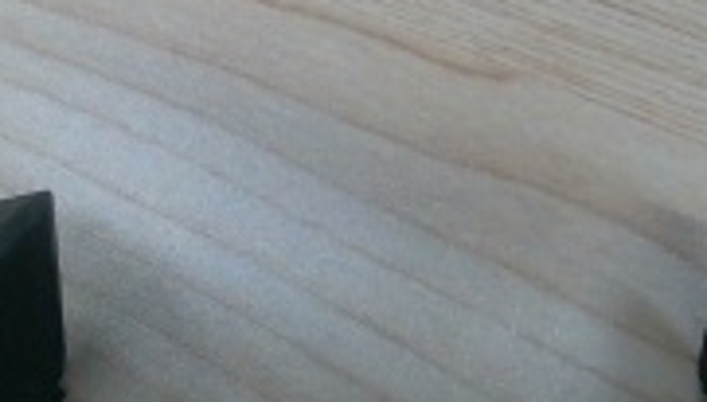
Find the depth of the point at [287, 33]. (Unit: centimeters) The point at [287, 33] sits about 12.6 centimeters away.
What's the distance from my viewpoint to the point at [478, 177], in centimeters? Looks like 11.6 centimeters.
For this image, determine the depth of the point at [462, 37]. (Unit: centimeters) The camera is 12.7 centimeters from the point at [462, 37].
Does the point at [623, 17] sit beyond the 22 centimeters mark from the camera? no
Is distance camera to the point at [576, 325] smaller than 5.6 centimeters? no
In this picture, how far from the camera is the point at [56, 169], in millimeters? It's about 113 millimeters away.
